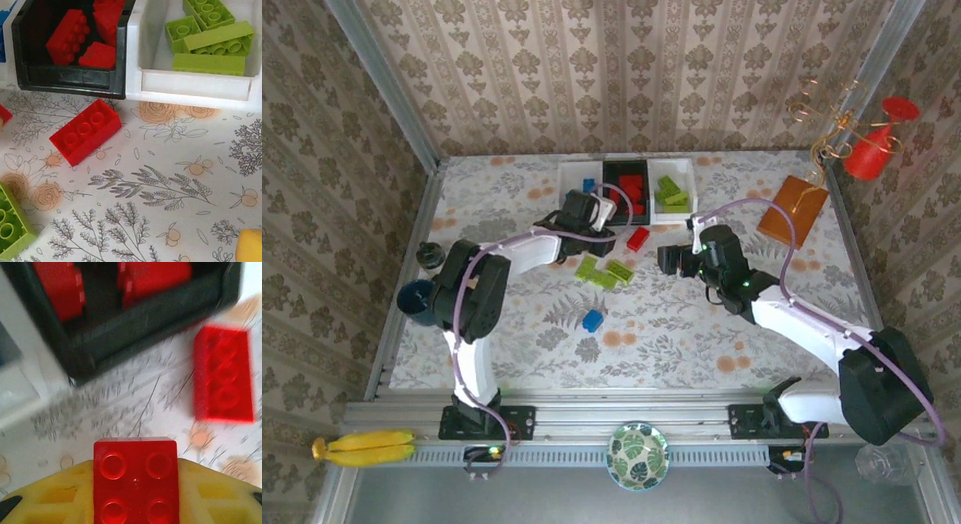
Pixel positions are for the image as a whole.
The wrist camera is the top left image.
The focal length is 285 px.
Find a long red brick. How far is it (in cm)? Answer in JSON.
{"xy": [86, 132], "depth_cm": 27.1}
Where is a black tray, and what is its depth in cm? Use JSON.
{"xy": [73, 79], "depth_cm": 28.4}
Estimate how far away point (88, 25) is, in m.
0.36
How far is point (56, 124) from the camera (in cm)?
30.8
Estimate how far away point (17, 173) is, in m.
0.29
